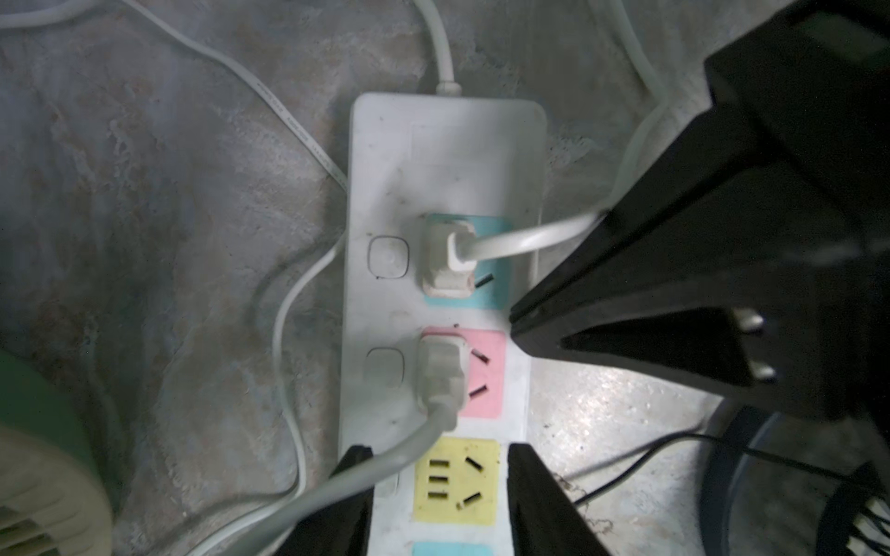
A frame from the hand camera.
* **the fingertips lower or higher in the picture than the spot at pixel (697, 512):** higher
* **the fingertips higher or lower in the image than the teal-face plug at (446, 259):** lower
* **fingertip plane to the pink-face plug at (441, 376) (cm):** 2.1
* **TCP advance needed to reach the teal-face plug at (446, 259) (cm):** 3.4
